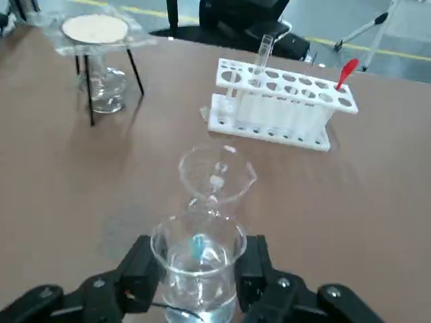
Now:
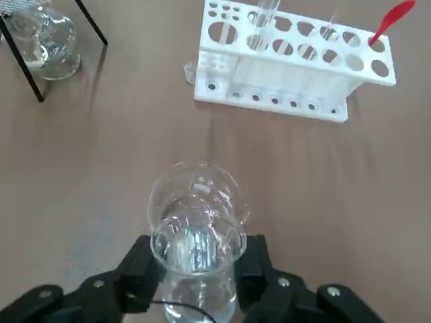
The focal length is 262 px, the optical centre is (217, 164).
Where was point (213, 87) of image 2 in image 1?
[222, 123]
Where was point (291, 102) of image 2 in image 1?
[284, 136]
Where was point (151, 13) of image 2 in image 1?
[177, 78]
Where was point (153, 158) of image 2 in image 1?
[175, 167]
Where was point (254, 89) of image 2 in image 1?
[254, 125]
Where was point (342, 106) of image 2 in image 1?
[324, 138]
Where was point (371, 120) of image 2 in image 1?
[350, 151]
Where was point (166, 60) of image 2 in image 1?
[187, 106]
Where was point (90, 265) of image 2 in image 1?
[119, 243]
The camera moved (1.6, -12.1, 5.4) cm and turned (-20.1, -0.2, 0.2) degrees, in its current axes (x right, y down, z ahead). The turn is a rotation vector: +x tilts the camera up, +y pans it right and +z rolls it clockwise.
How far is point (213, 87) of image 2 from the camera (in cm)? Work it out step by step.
Match in image 1: (222, 123)
Lens distortion: small
Corrected for the turn = (222, 123) rotated by (20.1, 0.2, -0.2) degrees = (223, 19)
Shift in y = 19 - 87 = -68 px
Pixels from centre = 19 - 164 = -145 px
Depth = (focal length · move down - pixels from centre · move ahead) / shift = (262 · (-12.1) - (-145) · 5.4) / (-68) = (-3170.2 - (-783)) / (-68) = -2387.2 / (-68) = 35.1 cm
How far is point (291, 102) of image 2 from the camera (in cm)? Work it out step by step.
Match in image 1: (284, 136)
Lens distortion: small
Corrected for the turn = (284, 136) rotated by (20.1, 0.2, -0.2) degrees = (292, 35)
Shift in y = 35 - 102 = -67 px
Pixels from centre = 35 - 164 = -129 px
Depth = (focal length · move down - pixels from centre · move ahead) / shift = (262 · (-12.1) - (-129) · 5.4) / (-67) = (-3170.2 - (-696.6)) / (-67) = -2473.6 / (-67) = 36.9 cm
